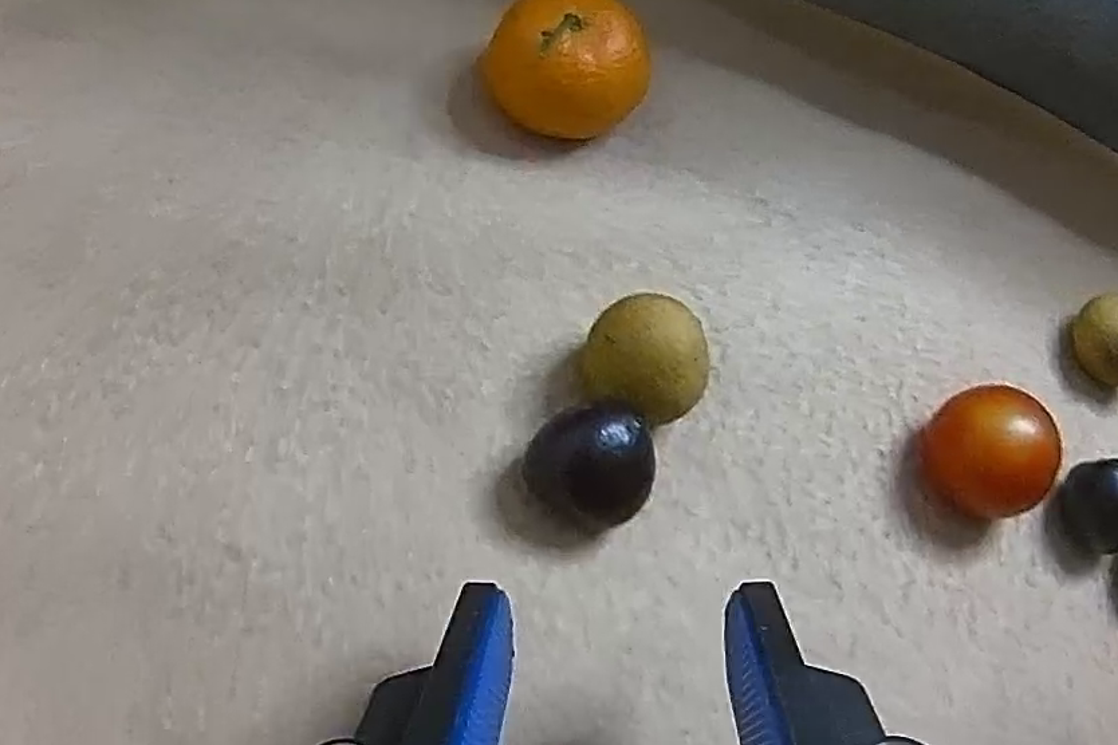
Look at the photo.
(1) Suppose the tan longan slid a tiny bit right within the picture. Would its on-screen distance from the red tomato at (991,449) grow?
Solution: no
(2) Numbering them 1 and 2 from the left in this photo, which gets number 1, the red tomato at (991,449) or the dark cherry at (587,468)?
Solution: the dark cherry
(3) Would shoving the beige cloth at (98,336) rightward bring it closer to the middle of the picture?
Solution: yes
